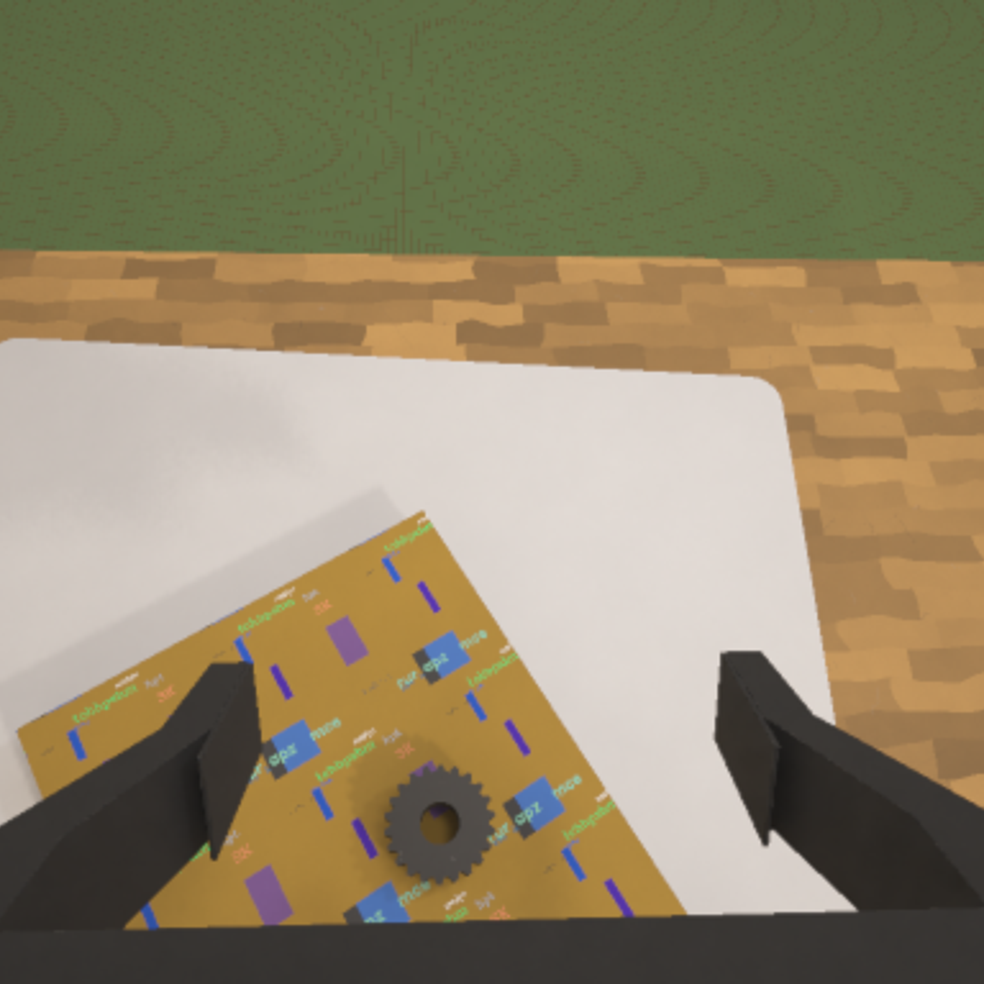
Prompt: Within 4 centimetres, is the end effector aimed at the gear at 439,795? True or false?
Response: False

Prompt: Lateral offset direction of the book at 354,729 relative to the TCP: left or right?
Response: Confirmed: left.

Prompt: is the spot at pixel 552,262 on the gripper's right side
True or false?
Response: True

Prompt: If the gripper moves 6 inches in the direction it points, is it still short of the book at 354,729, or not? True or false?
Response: False

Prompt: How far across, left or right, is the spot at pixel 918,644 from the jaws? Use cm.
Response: I'd say 18.8 centimetres to the right.

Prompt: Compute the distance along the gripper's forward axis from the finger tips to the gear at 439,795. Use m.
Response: About 0.070 metres along the axis.

